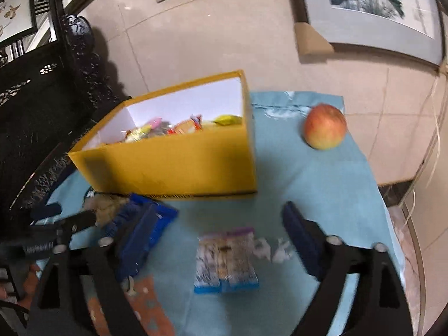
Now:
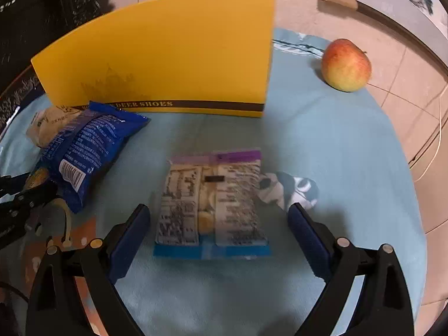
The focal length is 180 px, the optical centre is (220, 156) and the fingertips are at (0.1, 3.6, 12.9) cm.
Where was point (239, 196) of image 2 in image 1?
[240, 256]
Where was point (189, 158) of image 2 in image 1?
[209, 235]
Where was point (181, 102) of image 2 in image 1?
[199, 194]
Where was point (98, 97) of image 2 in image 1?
[136, 190]
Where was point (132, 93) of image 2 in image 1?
[162, 189]
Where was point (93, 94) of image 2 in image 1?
[131, 188]
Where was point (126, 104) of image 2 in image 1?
[159, 196]
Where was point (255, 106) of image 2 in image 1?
[249, 192]
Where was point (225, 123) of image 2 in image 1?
[230, 206]
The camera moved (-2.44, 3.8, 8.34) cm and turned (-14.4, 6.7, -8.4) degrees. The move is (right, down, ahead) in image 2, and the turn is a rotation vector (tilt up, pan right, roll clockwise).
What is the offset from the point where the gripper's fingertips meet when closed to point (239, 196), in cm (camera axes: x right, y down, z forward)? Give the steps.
Same point in image 1: (240, 256)
Lens distortion: large, but it mostly cancels out here
With the camera's turn undone = (240, 256) rotated by (14.4, -6.7, 8.4) degrees = (208, 203)
Shift in x = 208 - 239 = -31 px
Pixels from centre = 208 - 220 = -12 px
Depth = (focal length × move right - pixels from centre × move ahead) / shift = (180 × (-2.44) - (-12) × 8.34) / (-31) = (-439.2 - (-100.08)) / (-31) = -339.12 / (-31) = 10.9 cm
Right of the camera = (x - centre x) × depth / focal length = (239 - 220) × 10.9 / 180 = 1.2 cm
Down from the camera = (y - centre y) × depth / focal length = (196 - 156) × 10.9 / 180 = 2.4 cm
From the fingertips = (right, down, depth) - fingertips = (1.2, 2.4, 10.9) - (0.1, 3.6, 12.9) = (1.1, -1.2, -2.0) cm
Is that point where the fingertips would close? maybe
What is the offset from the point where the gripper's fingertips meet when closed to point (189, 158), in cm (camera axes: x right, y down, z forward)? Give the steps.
Same point in image 1: (209, 235)
Lens distortion: too large to triangulate
Depth by eye ≈ 13.7 cm
Right of the camera = (x - centre x) × depth / focal length = (189 - 220) × 13.7 / 180 = -2.4 cm
Down from the camera = (y - centre y) × depth / focal length = (158 - 156) × 13.7 / 180 = 0.2 cm
From the fingertips = (right, down, depth) - fingertips = (-2.4, 0.2, 13.7) - (0.1, 3.6, 12.9) = (-2.5, -3.4, 0.8) cm
Is that point where the fingertips would close? no
